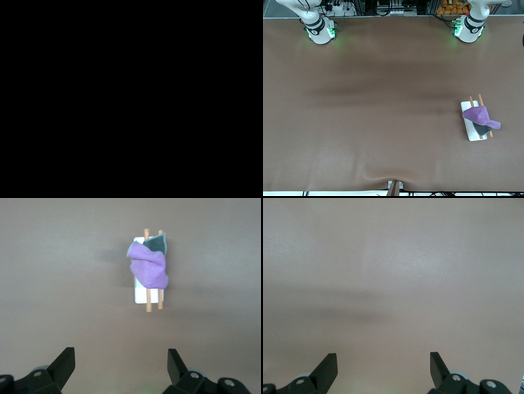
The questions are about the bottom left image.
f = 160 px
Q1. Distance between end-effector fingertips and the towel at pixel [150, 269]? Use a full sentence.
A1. The separation between the fingertips and the towel at pixel [150, 269] measures 33.0 centimeters.

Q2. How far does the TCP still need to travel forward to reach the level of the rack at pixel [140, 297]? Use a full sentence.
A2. Projected onto the approach axis, the distance from the fingertips to the rack at pixel [140, 297] comes to 44.5 centimeters.

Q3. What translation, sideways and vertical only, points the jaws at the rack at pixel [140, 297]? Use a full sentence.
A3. Pointing the fingers straight at the rack at pixel [140, 297] calls for a shift of 4.3 centimeters right and 2.5 centimeters up.

